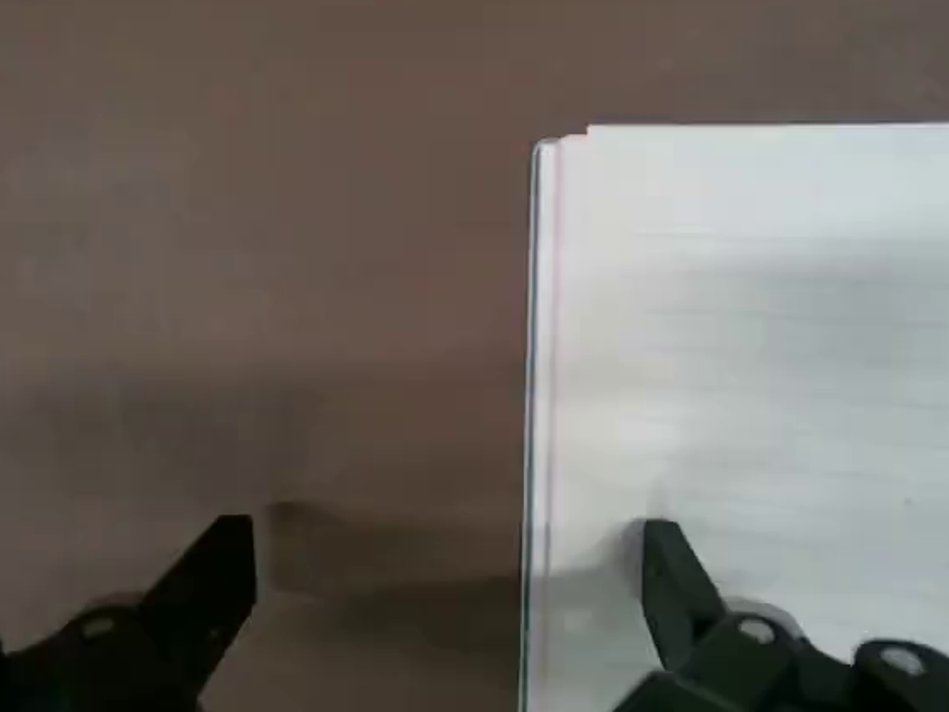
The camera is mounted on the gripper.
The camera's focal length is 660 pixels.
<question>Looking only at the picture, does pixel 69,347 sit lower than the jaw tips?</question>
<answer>no</answer>
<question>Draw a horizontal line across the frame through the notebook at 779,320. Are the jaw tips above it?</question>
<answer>no</answer>
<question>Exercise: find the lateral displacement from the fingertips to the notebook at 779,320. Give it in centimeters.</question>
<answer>right by 7.0</answer>
